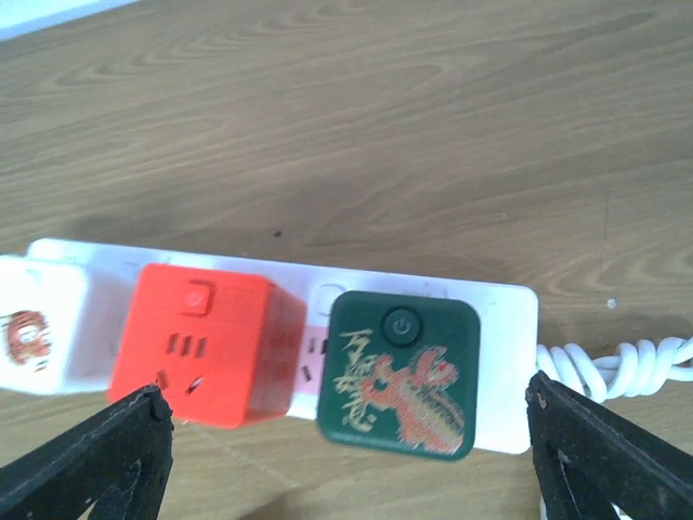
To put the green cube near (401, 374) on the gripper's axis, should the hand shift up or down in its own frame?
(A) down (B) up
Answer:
A
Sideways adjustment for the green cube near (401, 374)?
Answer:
0.7 in right
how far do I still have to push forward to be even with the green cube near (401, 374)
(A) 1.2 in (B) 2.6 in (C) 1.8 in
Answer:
C
